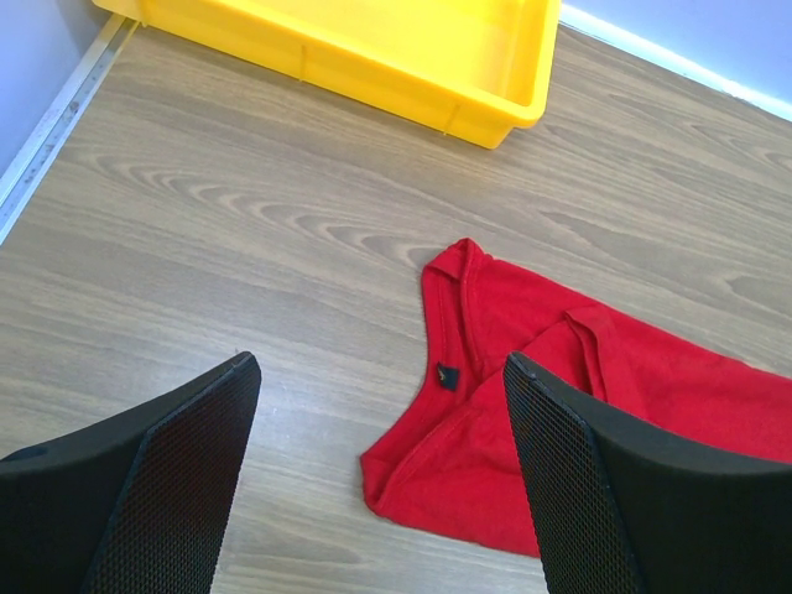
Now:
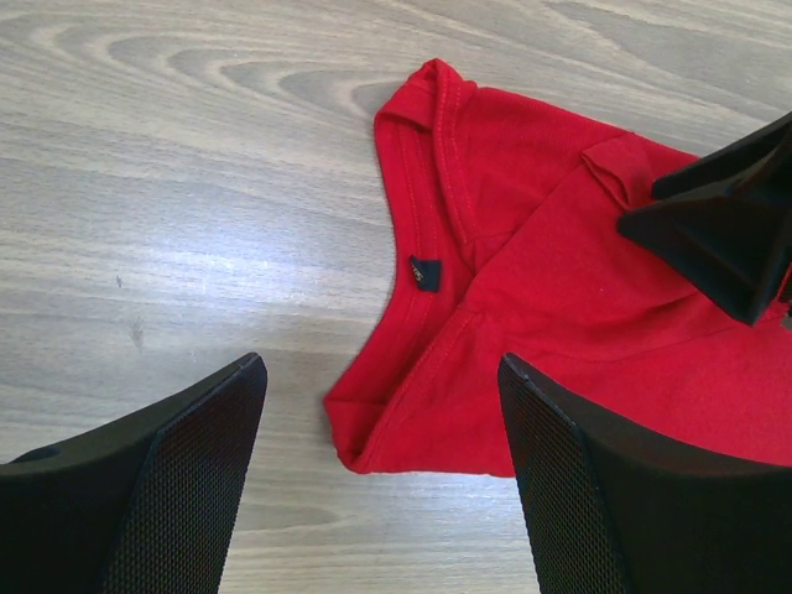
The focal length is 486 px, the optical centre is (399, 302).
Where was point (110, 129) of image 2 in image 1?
[252, 255]
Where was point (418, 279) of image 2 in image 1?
[442, 379]
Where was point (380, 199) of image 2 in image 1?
[419, 322]
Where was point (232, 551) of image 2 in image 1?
[274, 573]
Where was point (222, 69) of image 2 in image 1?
[327, 228]
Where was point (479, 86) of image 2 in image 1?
[494, 257]
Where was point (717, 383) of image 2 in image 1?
hidden
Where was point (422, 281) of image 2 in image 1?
[444, 381]
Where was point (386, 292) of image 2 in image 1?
[417, 387]
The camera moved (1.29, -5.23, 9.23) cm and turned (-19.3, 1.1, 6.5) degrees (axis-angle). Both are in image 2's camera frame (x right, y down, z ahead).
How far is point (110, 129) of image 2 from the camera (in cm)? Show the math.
In image 1: (252, 255)
Lens distortion: small
Without the rotation = (252, 255) rotated by (19.3, -1.1, -6.5) degrees = (213, 97)
Disparity in x = 213 - 110 = 103 px
Pixels from centre = 213 - 399 = -186 px
Depth = (focal length * move right - pixels from centre * move ahead) / disparity = (486 * 1.29 - (-186) * 9.23) / 103 = (626.94 - (-1716.78)) / 103 = 2343.72 / 103 = 22.8 cm
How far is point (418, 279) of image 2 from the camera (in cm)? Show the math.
In image 1: (442, 379)
Lens distortion: small
Without the rotation = (442, 379) rotated by (19.3, -1.1, -6.5) degrees = (432, 209)
Disparity in y = 209 - 279 = -70 px
Pixels from centre = 209 - 302 = -93 px
Depth = (focal length * move down - pixels from centre * move ahead) / disparity = (486 * (-5.23) - (-93) * 9.23) / (-70) = (-2541.78 - (-858.39)) / (-70) = -1683.39 / (-70) = 24.0 cm
